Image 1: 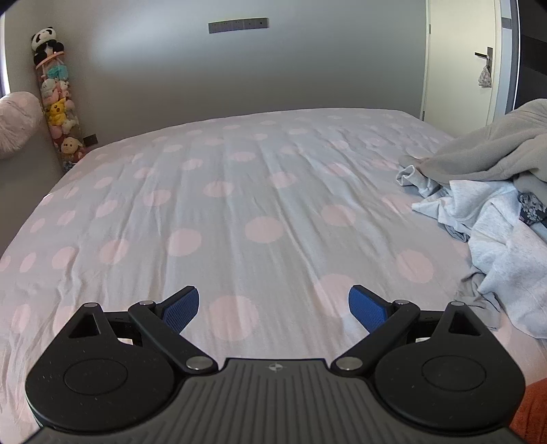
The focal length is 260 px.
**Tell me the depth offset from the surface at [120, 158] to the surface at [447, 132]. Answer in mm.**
about 893 millimeters

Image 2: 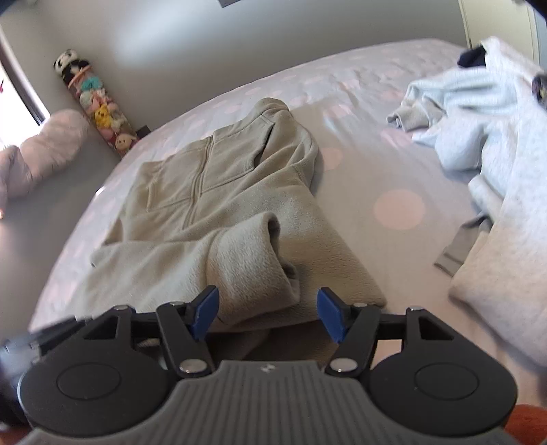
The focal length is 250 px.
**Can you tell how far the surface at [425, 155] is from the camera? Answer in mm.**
about 344 millimeters

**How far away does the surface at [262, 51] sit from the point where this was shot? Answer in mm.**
about 1535 millimeters

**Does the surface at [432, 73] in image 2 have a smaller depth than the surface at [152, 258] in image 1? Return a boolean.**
false

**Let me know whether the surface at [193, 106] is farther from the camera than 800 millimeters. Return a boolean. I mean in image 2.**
true

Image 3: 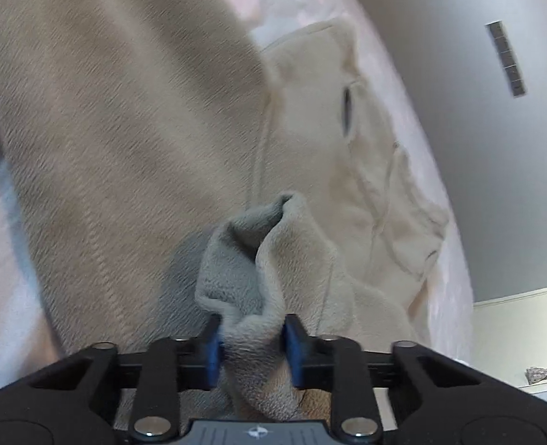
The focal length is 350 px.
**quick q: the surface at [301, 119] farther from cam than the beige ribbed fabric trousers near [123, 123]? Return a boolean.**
true

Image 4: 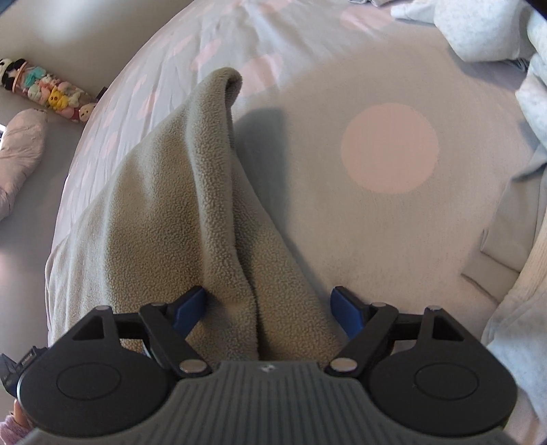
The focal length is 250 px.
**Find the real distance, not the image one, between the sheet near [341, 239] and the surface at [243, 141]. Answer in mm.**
about 128 millimeters

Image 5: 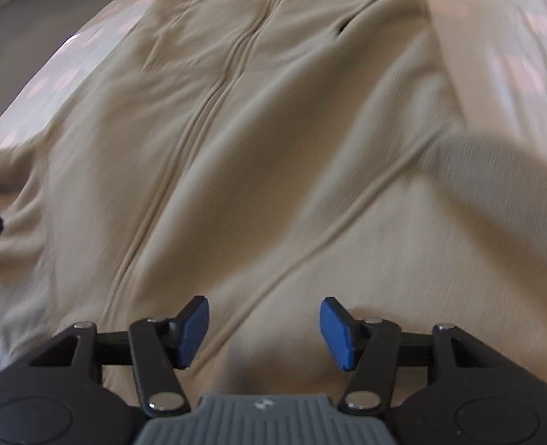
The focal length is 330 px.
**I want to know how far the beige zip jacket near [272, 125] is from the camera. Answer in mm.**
about 256 millimeters

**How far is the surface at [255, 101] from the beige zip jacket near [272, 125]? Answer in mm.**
about 31 millimeters

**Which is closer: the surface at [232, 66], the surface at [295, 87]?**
the surface at [295, 87]

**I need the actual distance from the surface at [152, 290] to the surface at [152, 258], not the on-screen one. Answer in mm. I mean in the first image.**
about 73 millimeters

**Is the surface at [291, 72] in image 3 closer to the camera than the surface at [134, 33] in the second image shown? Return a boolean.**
true

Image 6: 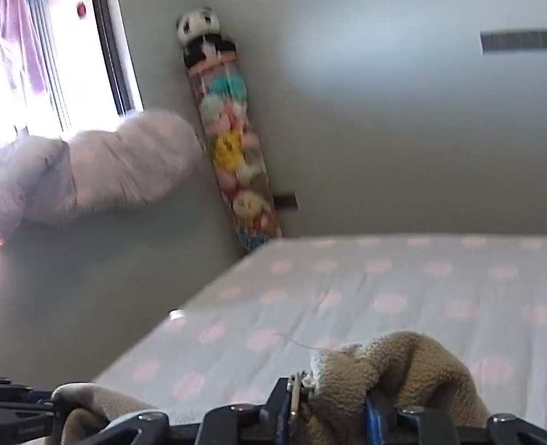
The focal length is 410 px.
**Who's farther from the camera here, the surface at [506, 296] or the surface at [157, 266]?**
the surface at [157, 266]

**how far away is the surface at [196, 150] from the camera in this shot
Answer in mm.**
about 1960 millimeters

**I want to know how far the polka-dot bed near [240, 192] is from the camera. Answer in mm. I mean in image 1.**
about 565 millimeters

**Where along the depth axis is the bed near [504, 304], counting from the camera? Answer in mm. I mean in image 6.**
about 708 millimeters

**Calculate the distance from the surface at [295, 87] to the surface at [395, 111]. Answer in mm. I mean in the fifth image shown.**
about 86 millimeters

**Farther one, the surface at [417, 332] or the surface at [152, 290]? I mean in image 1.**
the surface at [152, 290]

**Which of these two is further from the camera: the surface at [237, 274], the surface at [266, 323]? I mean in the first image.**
the surface at [237, 274]

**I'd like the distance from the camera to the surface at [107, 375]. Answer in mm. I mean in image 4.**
about 47 millimeters

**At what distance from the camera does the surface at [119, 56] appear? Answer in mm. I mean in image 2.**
about 1466 millimeters

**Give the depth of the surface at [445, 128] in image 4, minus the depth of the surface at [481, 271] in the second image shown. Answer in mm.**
-46 millimeters

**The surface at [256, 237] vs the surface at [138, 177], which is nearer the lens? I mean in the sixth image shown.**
the surface at [138, 177]

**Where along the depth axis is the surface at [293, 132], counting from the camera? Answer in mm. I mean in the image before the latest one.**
about 256 millimeters

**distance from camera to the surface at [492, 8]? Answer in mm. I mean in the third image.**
about 1298 millimeters

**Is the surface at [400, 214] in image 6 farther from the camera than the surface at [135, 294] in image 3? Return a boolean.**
true

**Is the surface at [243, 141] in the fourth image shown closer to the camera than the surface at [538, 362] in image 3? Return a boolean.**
true

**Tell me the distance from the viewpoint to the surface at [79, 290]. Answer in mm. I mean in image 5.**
about 250 millimeters

